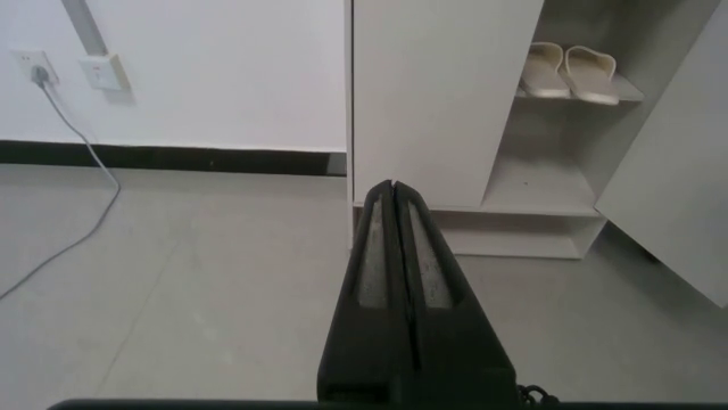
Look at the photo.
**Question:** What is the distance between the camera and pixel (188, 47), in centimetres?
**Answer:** It's roughly 86.9 centimetres from the lens.

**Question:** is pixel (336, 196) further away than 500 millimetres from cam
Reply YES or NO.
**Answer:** YES.

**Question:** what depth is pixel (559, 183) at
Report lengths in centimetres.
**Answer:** It's about 85.0 centimetres away.

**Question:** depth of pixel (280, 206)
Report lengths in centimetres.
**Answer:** It's about 100.5 centimetres away.

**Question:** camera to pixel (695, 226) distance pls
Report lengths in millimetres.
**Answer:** Close to 609 millimetres.

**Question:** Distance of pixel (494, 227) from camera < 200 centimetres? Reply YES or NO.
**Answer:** YES.

